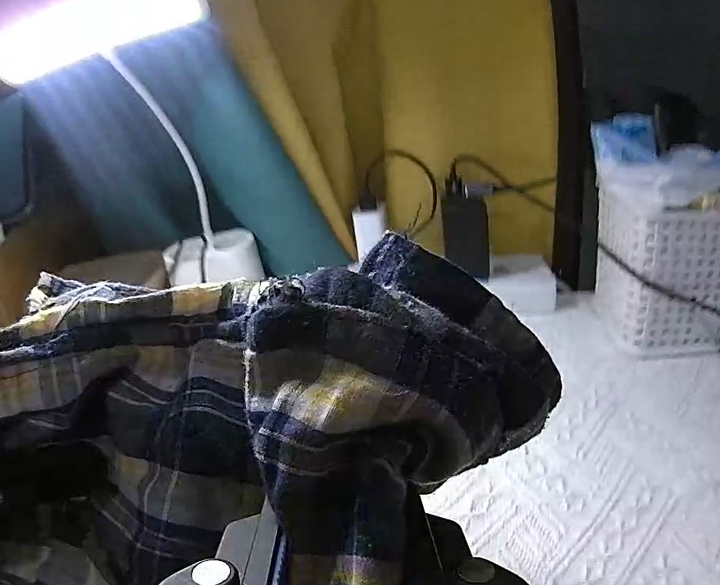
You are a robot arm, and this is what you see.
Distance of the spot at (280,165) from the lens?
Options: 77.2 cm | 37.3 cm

37.3 cm

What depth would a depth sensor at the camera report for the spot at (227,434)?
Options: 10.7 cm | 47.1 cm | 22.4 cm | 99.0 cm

10.7 cm

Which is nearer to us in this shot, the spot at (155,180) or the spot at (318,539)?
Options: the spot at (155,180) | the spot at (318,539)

the spot at (318,539)

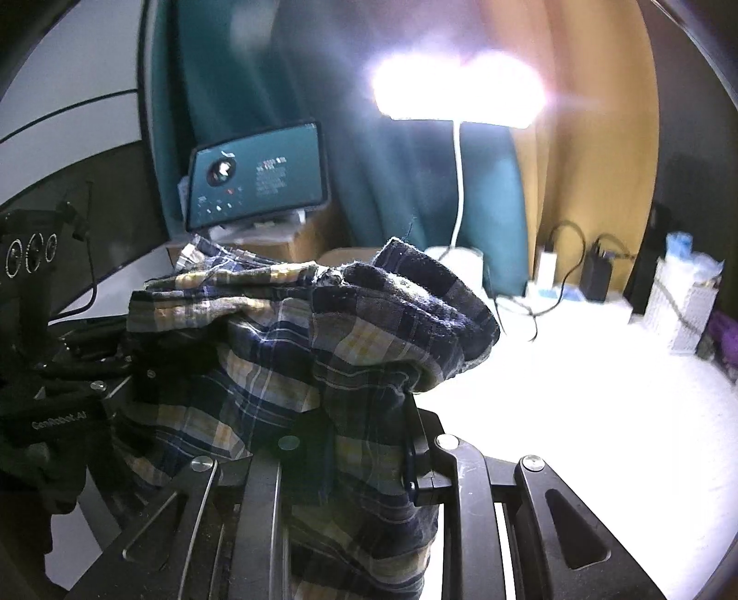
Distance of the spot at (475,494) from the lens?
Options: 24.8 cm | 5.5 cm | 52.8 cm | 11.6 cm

5.5 cm

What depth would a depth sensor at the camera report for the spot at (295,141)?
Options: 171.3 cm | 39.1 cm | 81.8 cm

39.1 cm

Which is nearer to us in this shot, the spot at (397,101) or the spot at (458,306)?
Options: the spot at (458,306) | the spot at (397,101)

the spot at (458,306)

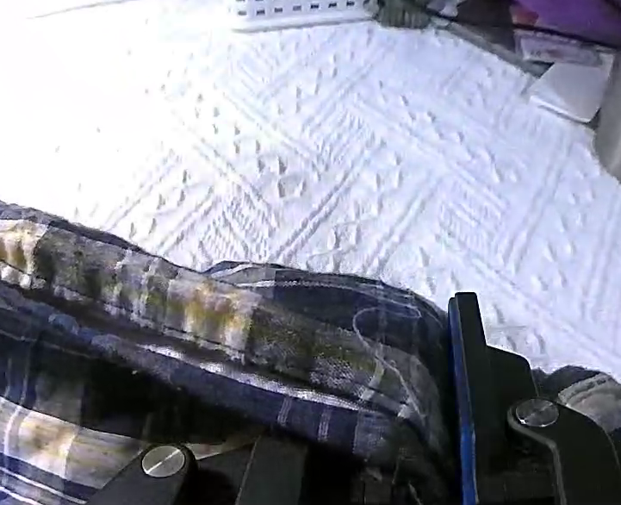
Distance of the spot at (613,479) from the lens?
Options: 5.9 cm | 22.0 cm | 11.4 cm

5.9 cm

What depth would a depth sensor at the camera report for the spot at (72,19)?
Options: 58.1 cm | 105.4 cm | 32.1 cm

32.1 cm

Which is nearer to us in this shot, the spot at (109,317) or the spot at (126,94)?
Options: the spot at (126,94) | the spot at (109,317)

the spot at (109,317)

